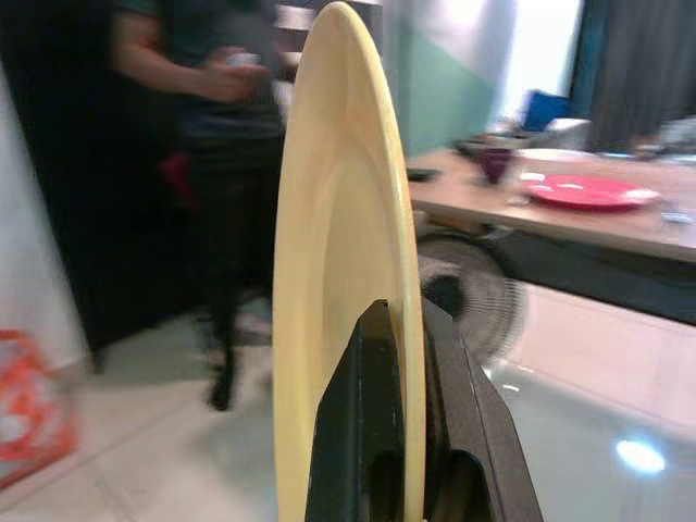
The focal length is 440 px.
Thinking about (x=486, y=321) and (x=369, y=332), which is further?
(x=486, y=321)

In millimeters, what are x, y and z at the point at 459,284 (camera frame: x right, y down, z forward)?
(234, 63, 915)

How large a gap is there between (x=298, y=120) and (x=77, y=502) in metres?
1.126

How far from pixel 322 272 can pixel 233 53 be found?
971 millimetres

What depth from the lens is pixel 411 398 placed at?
66mm

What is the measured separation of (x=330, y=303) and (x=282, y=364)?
0.042 m

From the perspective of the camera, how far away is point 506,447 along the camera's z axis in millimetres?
64

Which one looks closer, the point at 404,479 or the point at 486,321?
the point at 404,479

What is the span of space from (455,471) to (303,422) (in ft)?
0.437

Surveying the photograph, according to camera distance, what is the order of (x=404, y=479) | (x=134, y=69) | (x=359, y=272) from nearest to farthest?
(x=404, y=479) < (x=359, y=272) < (x=134, y=69)

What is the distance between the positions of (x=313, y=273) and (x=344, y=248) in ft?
0.114

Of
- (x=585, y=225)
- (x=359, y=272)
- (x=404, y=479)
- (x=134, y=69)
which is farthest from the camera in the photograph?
(x=134, y=69)

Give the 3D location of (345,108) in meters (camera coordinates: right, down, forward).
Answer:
(-0.001, -0.048, 0.144)

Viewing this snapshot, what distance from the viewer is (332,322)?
17.8cm

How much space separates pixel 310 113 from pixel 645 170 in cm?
104.5

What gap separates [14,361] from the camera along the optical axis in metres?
1.008

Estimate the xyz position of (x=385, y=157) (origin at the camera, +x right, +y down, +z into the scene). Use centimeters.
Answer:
(0.7, -1.7, 7.5)

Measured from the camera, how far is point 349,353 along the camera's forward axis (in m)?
0.079

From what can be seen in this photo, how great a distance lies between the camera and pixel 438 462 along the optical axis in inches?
2.49

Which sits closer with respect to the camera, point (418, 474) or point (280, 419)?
point (418, 474)

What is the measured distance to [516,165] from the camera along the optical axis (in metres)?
0.901

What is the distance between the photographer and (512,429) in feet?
0.222

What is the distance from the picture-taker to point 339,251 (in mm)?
168
